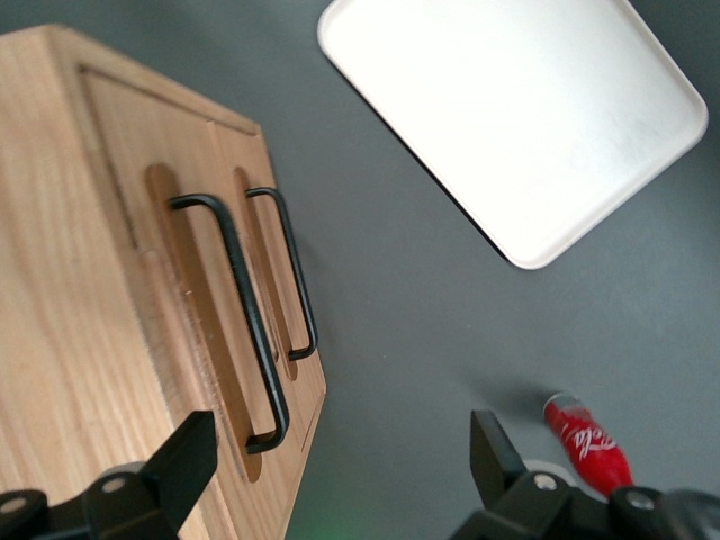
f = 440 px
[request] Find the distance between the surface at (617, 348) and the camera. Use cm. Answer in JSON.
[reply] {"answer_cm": 54.7}
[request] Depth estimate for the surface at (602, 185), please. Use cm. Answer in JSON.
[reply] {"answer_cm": 50.6}
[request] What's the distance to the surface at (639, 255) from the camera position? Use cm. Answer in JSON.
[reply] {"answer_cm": 52.1}
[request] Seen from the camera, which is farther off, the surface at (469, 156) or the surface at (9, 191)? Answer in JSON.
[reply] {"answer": "surface at (469, 156)"}
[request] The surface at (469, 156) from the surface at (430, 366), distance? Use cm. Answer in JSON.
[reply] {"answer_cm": 26.7}
